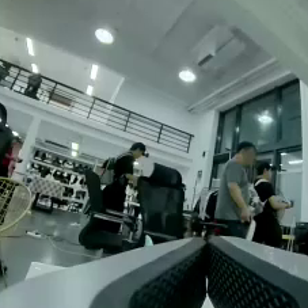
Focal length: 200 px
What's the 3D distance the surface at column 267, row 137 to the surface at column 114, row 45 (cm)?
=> 541.8
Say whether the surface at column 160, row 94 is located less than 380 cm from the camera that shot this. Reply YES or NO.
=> NO
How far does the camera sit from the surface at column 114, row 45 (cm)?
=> 617.8
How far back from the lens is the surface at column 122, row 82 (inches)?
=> 263.1
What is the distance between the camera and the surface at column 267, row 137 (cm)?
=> 454.2
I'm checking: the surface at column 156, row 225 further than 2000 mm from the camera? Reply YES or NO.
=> NO
